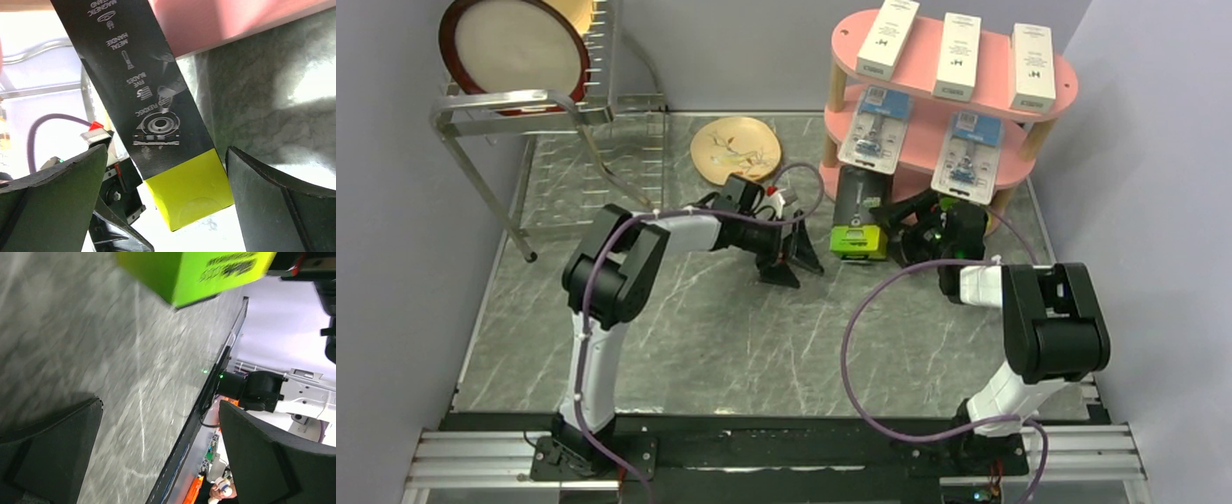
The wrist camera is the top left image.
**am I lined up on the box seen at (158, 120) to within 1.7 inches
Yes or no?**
Yes.

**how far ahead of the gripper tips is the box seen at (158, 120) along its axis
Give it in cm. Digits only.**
0.7

